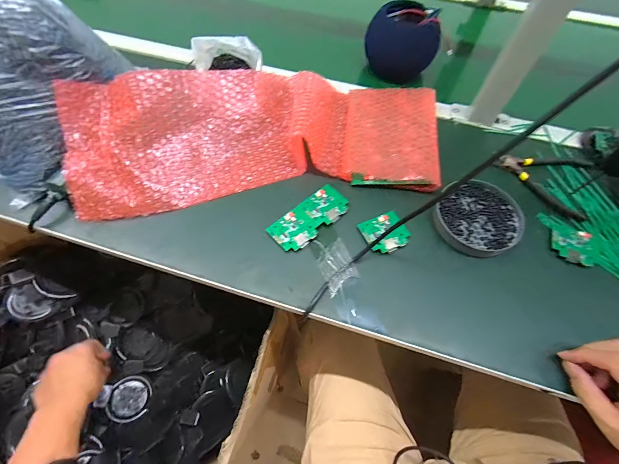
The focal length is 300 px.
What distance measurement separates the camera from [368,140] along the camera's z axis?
0.47 m

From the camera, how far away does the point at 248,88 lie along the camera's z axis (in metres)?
0.48

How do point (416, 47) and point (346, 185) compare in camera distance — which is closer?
point (346, 185)

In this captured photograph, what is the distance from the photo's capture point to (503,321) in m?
0.39

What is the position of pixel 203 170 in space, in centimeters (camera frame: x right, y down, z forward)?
(-16.0, -9.3, 45.1)

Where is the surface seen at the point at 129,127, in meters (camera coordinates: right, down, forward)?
(-0.247, -0.144, 0.412)

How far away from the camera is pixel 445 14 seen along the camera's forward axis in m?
0.86

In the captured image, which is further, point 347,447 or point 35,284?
point 35,284

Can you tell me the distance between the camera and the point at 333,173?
0.45 m

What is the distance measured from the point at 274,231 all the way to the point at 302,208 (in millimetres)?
53

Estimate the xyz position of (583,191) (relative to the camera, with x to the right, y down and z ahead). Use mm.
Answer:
(411, -61, 450)

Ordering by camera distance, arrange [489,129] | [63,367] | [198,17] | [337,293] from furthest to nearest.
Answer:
1. [198,17]
2. [489,129]
3. [63,367]
4. [337,293]

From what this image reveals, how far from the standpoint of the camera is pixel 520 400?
0.49m

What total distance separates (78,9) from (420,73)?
1.28m

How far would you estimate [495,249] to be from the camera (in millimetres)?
395

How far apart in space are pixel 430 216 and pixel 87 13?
143.6 cm

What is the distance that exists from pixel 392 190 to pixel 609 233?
0.30 meters

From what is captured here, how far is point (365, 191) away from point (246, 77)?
0.26 meters

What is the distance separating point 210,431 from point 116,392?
20.4 centimetres

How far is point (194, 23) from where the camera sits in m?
1.14

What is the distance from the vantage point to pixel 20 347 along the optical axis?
2.045ft

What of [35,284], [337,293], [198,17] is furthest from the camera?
[198,17]

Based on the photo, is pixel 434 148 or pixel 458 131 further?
pixel 458 131
